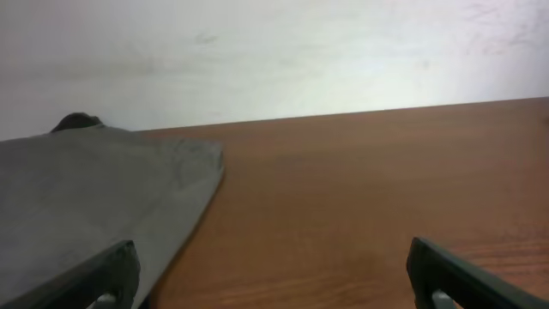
### How far off is the grey garment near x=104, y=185 from whoever took this picture? Give it in cm.
34.6cm

### How far across, left or right, is the grey garment from the jaws? Give it in cm.
21.4cm to the left

